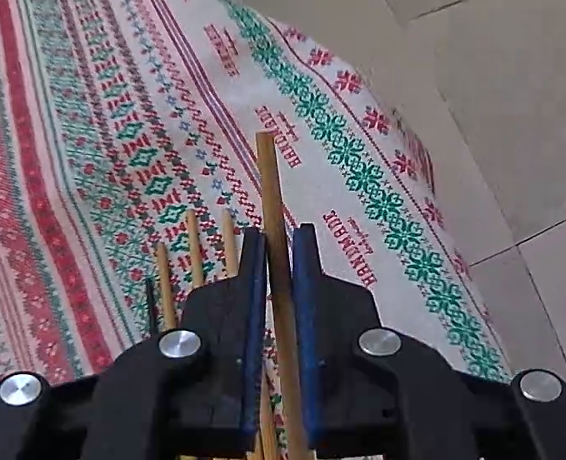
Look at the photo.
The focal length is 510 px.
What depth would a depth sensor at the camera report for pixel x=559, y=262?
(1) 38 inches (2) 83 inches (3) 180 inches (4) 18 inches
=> 4
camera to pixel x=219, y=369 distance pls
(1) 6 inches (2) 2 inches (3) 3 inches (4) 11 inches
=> 3
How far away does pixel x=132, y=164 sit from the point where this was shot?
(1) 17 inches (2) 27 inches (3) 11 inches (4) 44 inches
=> 3
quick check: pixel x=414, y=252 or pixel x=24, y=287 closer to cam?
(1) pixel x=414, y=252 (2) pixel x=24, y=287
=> 1
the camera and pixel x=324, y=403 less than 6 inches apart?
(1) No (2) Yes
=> 2
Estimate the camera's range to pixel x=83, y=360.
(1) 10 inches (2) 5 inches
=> 1
